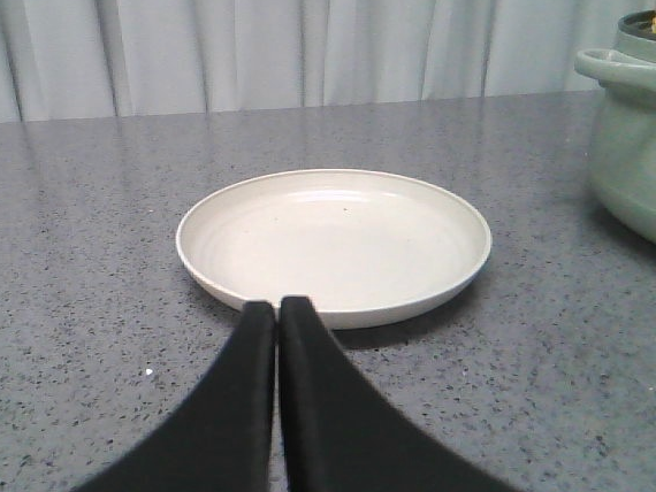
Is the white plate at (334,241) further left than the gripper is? Nope.
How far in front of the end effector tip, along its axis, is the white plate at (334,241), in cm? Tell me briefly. Something like 25.2 centimetres.
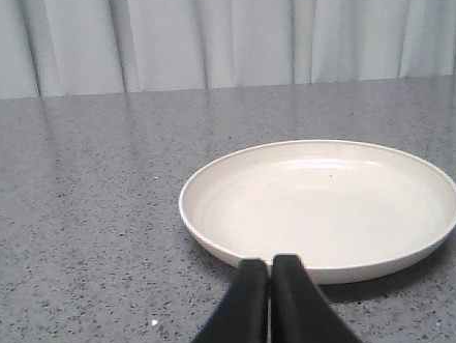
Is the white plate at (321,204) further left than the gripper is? Nope.
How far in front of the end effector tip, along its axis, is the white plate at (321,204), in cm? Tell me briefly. Something like 25.4 centimetres.
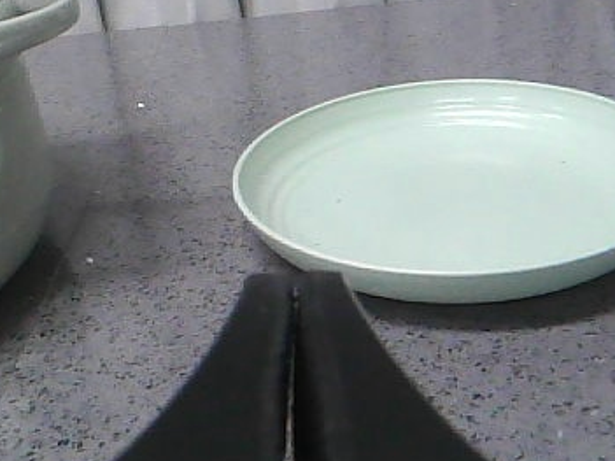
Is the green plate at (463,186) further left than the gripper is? Nope.
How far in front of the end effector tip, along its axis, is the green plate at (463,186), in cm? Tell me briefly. Something like 27.4 centimetres.
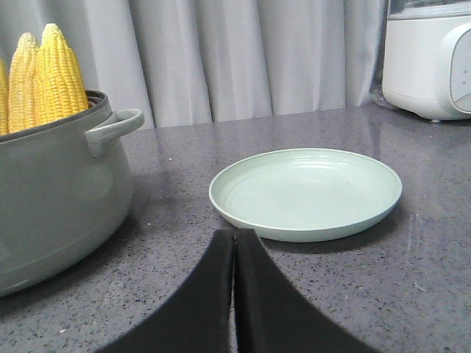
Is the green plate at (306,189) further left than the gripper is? Nope.
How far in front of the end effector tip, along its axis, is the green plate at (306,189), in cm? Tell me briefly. Something like 28.2 centimetres.
